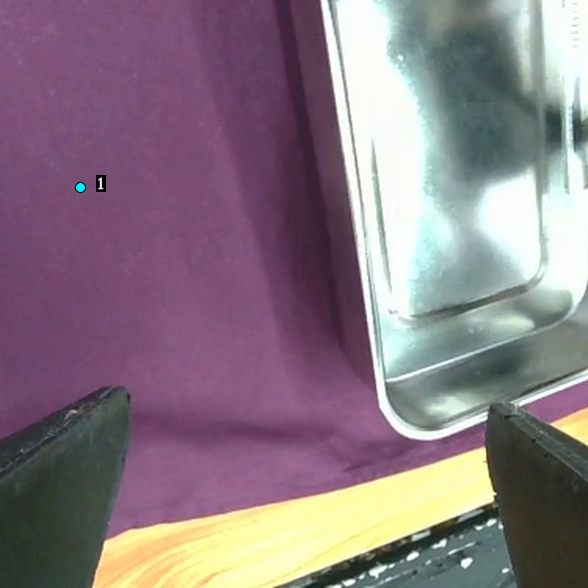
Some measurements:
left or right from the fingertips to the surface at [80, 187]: left
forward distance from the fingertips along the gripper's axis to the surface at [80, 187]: 4.3 in
